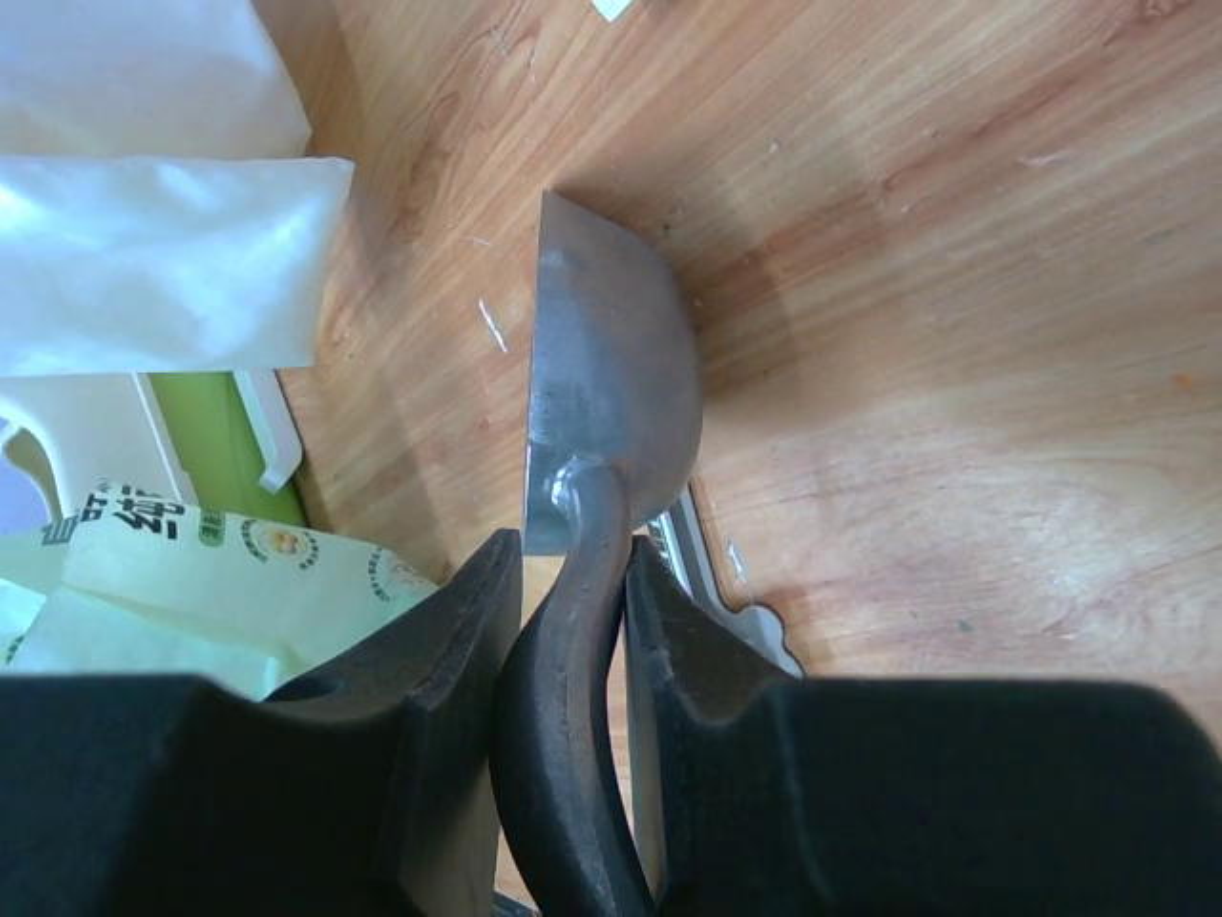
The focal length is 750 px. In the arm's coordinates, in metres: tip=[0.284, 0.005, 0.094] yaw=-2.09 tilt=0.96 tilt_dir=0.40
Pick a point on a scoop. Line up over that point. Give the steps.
Scoop: at (611, 383)
Spot straight below the gripper: (573, 551)
Error right in the image ≈ -0.003 m
Error up in the image ≈ 0.032 m
Image right, in the arm's axes = (cos(yaw), sin(yaw)) = (cos(-2.09), sin(-2.09)) = (-0.496, -0.868)
Image up, in the arm's axes = (-sin(yaw), cos(yaw)) = (0.868, -0.496)
Move = error right · image right + error up · image up = -0.003 · (-0.496, -0.868) + 0.032 · (0.868, -0.496) = (0.029, -0.013) m
New position = tip + move = (0.284, 0.005) + (0.029, -0.013) = (0.313, -0.008) m
Distance to move = √(0.029² + (-0.013)²) = 0.032 m
Lined up to begin with (within 0.02 m)? 0.032 ≥ 0.02, so no
